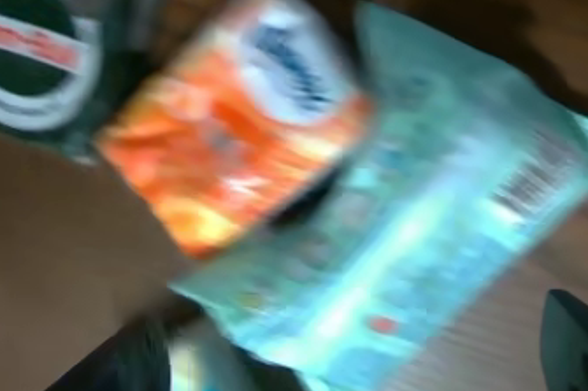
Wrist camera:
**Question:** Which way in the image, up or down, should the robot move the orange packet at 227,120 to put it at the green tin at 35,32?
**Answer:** up

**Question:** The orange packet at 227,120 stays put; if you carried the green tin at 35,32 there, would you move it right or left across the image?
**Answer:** right

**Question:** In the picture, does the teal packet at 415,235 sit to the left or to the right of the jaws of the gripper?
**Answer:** right

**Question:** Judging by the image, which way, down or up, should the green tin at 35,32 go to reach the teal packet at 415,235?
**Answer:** down

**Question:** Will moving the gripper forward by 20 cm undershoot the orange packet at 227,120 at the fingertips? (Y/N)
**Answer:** N.

